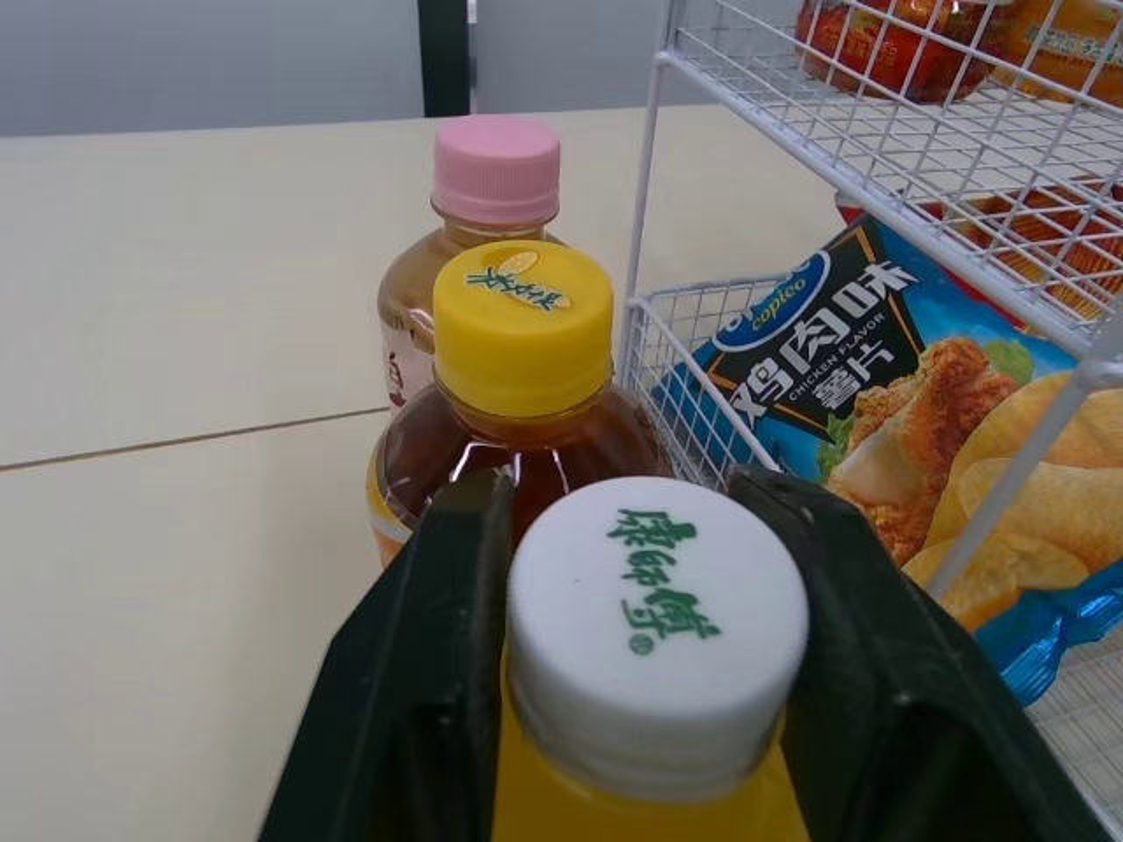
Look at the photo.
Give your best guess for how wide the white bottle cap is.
2.9 cm or so.
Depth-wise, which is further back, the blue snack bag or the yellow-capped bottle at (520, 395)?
The blue snack bag is the farther one.
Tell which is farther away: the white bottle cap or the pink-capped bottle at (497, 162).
The more distant is the pink-capped bottle.
